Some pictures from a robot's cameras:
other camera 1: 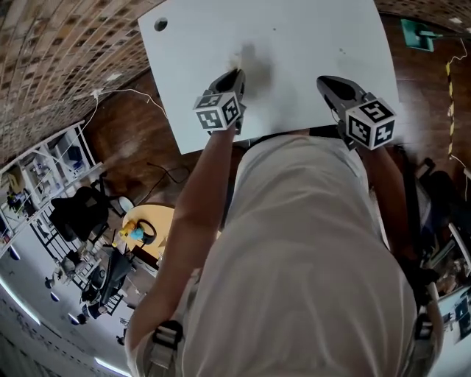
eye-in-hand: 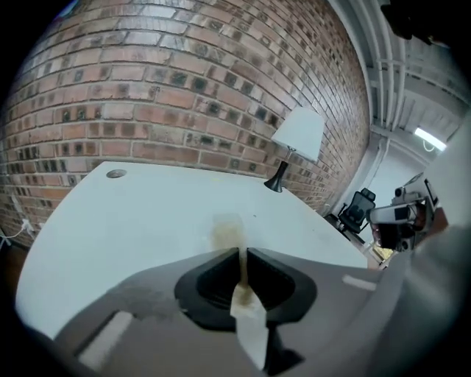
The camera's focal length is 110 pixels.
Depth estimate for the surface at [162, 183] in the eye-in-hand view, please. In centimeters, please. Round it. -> 26 cm.
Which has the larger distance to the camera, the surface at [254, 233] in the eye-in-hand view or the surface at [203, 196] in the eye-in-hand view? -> The surface at [203, 196] in the eye-in-hand view.
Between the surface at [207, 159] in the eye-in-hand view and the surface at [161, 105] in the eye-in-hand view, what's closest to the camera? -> The surface at [161, 105] in the eye-in-hand view.
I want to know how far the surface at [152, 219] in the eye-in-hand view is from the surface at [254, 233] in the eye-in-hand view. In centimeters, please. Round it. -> 19 cm.
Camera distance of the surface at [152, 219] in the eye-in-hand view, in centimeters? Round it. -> 16 cm.
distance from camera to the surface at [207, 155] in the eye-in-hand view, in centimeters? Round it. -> 41 cm.
